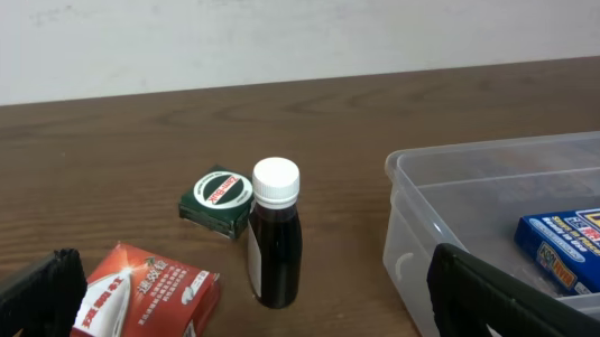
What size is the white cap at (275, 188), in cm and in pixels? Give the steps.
True span ≈ 3.3 cm
Edges: (275, 157), (275, 208)
Span in the image = 208 − 157 = 51 px
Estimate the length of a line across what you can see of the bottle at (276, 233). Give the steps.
True span ≈ 3.5 cm
Edges: (249, 233), (301, 233)
Span in the image = 301 − 249 = 52 px
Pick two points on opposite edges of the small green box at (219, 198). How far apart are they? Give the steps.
True span ≈ 6.0 cm
Edges: (207, 226), (231, 171)
Span in the image = √((231 − 207)² + (226 − 171)²) = 60 px
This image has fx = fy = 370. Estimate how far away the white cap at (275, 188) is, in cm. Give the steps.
Distance from the camera = focal length × true span / span in the image = 370 × 3.3 / 51 = 23.9 cm
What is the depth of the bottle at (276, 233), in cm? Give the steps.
Distance from the camera = focal length × true span / span in the image = 370 × 3.5 / 52 = 24.9 cm
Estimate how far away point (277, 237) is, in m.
0.237
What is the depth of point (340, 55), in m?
0.611
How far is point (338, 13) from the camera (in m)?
0.574
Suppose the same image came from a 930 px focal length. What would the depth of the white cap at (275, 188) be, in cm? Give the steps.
Distance from the camera = focal length × true span / span in the image = 930 × 3.3 / 51 = 60.2 cm
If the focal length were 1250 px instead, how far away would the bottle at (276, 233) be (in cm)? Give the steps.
Distance from the camera = focal length × true span / span in the image = 1250 × 3.5 / 52 = 84.1 cm
